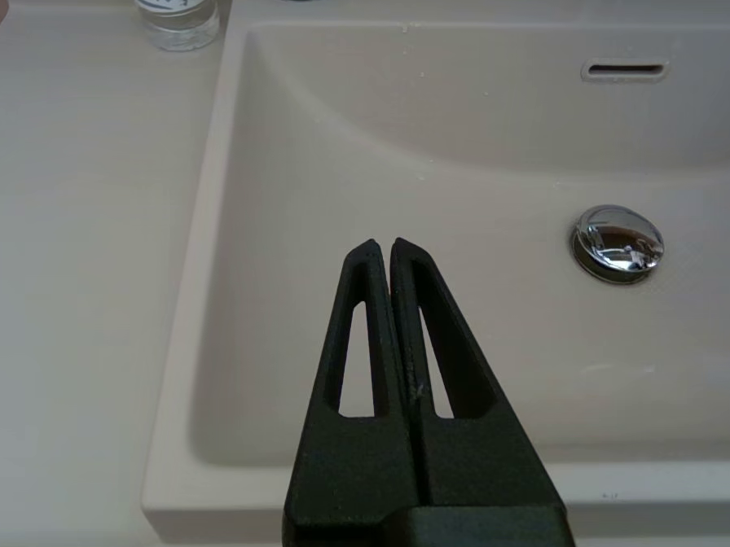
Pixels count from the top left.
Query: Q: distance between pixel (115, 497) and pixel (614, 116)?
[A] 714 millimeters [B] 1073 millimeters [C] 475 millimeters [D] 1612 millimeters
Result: [C]
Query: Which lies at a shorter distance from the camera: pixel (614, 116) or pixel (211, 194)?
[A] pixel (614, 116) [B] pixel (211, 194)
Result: [B]
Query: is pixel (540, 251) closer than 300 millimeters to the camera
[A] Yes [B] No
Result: [B]
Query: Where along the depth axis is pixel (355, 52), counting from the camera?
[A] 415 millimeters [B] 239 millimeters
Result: [A]
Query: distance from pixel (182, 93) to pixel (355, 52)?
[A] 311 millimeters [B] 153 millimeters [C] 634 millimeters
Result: [B]
